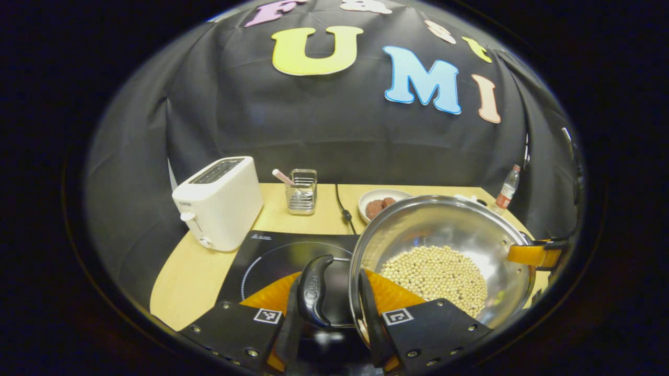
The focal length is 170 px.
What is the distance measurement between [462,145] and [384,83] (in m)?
0.473

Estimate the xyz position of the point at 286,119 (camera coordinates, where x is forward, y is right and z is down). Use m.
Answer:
(0.531, -0.169, -0.292)

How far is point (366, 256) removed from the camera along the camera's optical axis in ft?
0.568

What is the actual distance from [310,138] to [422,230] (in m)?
0.506

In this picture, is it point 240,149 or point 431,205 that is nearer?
point 431,205

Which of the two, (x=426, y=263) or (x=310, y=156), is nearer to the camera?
(x=426, y=263)

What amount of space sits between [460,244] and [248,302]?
0.996 ft

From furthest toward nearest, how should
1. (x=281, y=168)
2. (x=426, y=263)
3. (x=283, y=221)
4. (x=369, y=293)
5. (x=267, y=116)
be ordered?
(x=281, y=168) → (x=267, y=116) → (x=283, y=221) → (x=426, y=263) → (x=369, y=293)

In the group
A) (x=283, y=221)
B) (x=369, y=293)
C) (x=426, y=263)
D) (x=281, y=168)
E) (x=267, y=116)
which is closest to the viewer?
(x=369, y=293)

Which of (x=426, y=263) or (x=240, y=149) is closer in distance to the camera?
(x=426, y=263)

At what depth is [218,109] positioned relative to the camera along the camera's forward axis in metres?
0.459

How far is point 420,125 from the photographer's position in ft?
1.813

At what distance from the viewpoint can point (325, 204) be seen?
0.527m

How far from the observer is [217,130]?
0.507 metres

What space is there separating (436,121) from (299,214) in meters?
0.666

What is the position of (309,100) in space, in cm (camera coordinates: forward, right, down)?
(49.9, -8.5, -36.4)

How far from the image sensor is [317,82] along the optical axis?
463 millimetres

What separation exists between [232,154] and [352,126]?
1.603ft

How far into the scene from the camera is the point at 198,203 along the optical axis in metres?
0.226

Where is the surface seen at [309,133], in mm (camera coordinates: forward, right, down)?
(567, -88, -239)

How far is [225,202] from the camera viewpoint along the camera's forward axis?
0.937 feet

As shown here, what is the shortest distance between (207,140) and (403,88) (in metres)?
0.821

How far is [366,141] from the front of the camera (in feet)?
1.944
